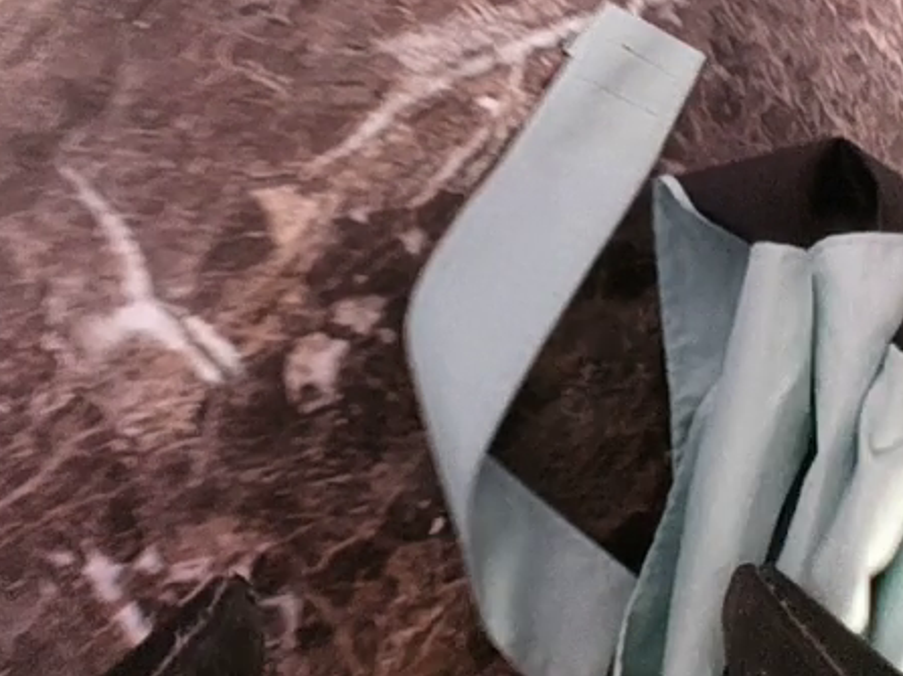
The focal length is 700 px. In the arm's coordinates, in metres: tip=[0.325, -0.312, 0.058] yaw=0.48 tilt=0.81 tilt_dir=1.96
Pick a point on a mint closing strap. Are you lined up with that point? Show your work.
Mint closing strap: pixel (517, 345)
Going straight down, the gripper lands at: (477, 588)
Error right in the image ≈ 0.009 m
Error up in the image ≈ 0.050 m
Image right, in the arm's axes = (cos(yaw), sin(yaw)) = (cos(0.48), sin(0.48)) = (0.887, 0.462)
Image up, in the arm's axes = (-sin(yaw), cos(yaw)) = (-0.462, 0.887)
Move = error right × image right + error up × image up = 0.009 × (0.887, 0.462) + 0.050 × (-0.462, 0.887) = (-0.015, 0.049) m
New position = tip + move = (0.325, -0.312) + (-0.015, 0.049) = (0.310, -0.263) m
Distance to move = √((-0.015)² + 0.049²) = 0.051 m
Lined up (within 0.02 m)? 0.051 ≥ 0.02, so no
